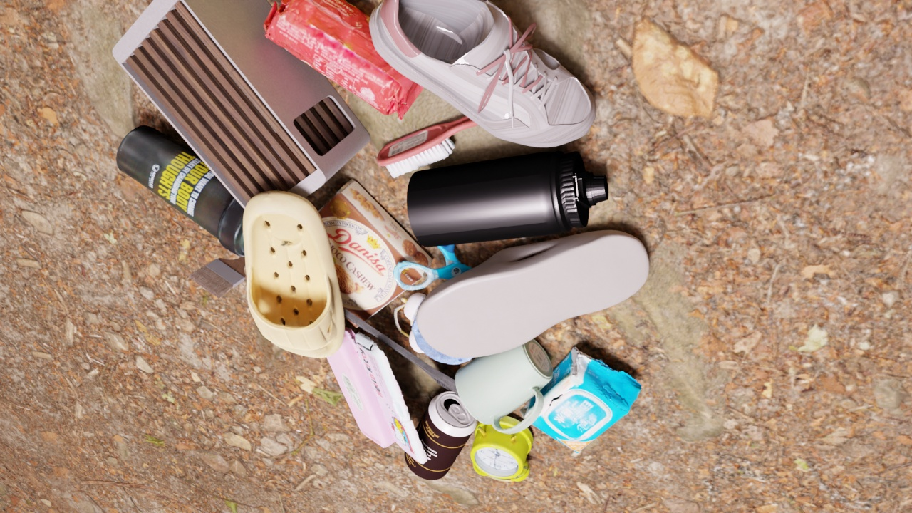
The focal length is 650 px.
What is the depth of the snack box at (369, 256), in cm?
82.2
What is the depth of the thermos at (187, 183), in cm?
79.9
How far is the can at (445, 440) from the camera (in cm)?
92.5
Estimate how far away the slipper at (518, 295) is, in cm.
75.4
